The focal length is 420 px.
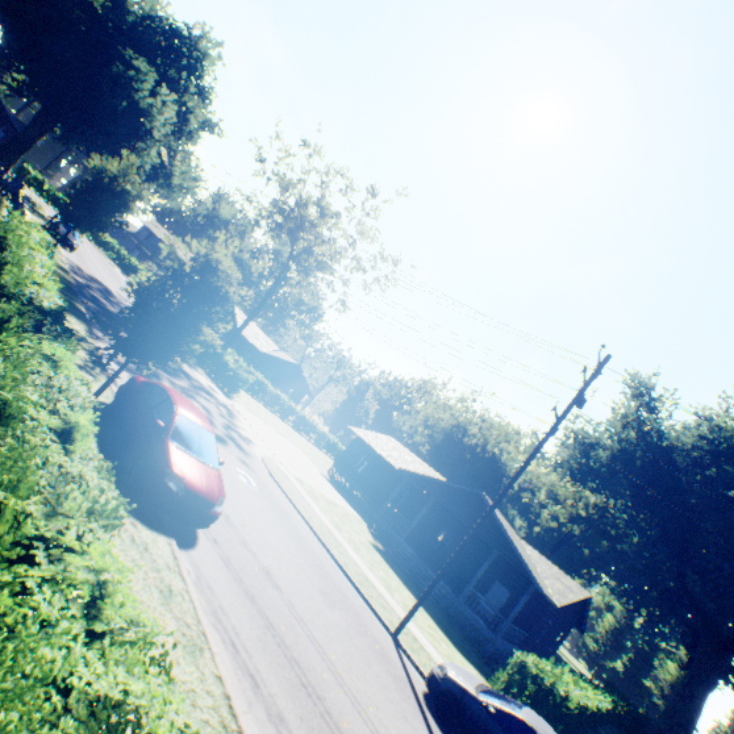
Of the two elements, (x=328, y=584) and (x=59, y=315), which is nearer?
(x=59, y=315)

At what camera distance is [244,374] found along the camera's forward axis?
108 feet

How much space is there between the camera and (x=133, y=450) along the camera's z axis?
914 cm

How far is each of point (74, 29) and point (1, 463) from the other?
5173 cm

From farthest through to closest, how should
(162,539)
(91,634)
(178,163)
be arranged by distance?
(178,163) > (162,539) > (91,634)

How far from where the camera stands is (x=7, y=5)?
105 ft

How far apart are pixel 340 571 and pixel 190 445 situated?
8.54 metres

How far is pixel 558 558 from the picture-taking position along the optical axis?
70.4m

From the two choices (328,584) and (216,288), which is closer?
(216,288)

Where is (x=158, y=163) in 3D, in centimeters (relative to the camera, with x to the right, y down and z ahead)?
(-2516, -2445, 4864)

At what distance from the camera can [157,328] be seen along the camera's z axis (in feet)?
32.7

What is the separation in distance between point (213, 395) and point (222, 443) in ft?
31.2

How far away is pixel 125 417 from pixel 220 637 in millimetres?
5723

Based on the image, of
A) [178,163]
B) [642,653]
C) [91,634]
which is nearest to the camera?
[91,634]

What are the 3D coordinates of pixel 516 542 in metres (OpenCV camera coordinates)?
(8.95, 10.60, 26.34)

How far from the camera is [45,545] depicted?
9.97ft

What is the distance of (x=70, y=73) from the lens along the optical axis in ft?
116

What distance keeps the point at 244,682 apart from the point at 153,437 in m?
5.01

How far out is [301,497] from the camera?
797 inches

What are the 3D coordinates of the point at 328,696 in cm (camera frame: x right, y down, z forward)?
(-73, 597, 784)

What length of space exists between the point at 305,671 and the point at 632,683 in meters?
97.5

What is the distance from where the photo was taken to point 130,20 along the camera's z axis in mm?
41456
